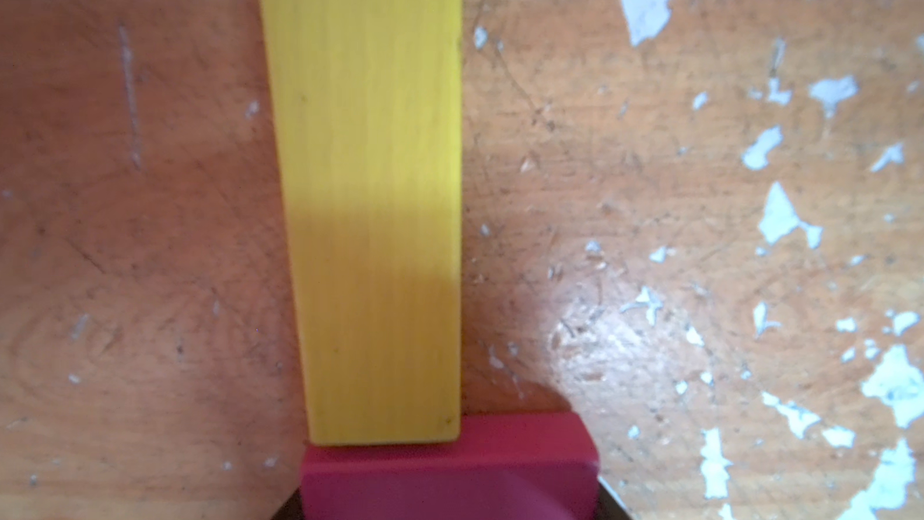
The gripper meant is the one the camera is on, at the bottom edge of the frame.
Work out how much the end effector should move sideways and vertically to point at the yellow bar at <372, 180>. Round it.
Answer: Left 0 in, up 3 in.
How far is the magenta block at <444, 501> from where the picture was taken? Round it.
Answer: 3 in.
